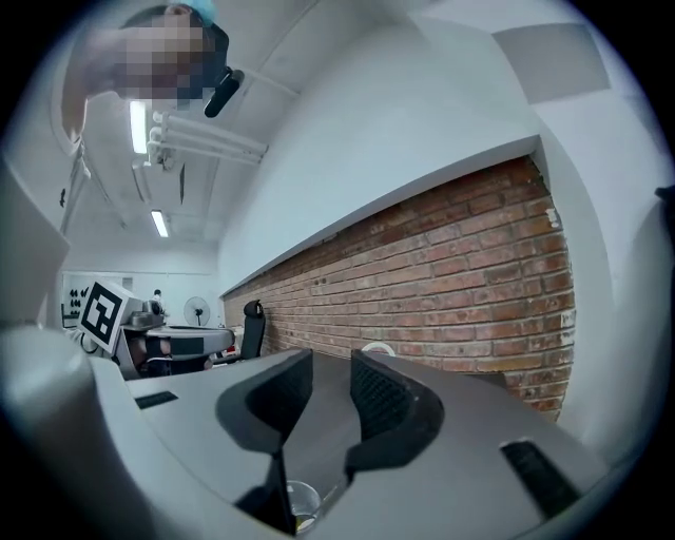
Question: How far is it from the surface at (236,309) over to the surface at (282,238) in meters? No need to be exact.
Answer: Around 2.32 m.

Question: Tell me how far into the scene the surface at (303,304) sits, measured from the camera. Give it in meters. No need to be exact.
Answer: I'd estimate 1.08 m.

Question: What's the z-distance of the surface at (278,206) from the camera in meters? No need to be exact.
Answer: It's 1.11 m away.

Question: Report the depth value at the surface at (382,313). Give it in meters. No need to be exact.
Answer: The depth is 0.67 m.

